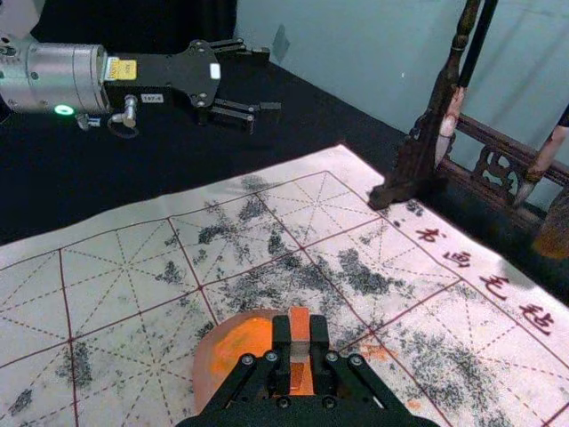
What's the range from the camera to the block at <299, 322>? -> 6 inches
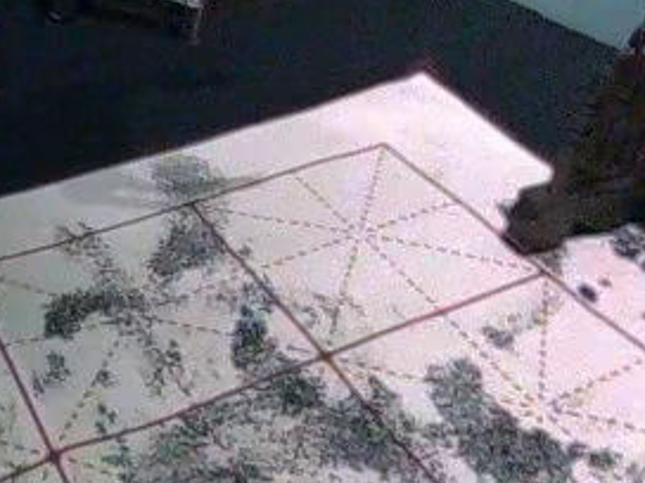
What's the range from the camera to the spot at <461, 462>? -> 12 inches
